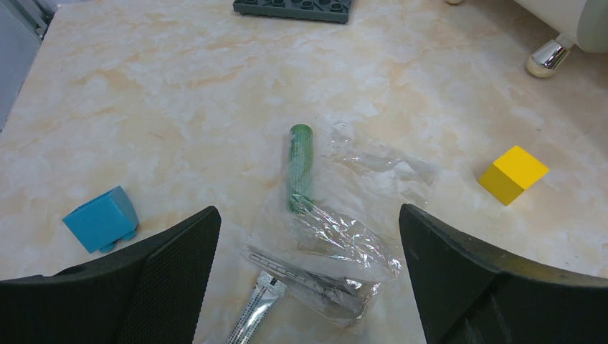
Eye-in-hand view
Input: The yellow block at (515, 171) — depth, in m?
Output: The yellow block at (515, 171) sits about 0.197m away.
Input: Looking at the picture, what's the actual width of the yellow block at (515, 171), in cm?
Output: Somewhere near 2.4cm.
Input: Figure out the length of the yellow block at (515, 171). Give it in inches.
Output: close to 1.4in
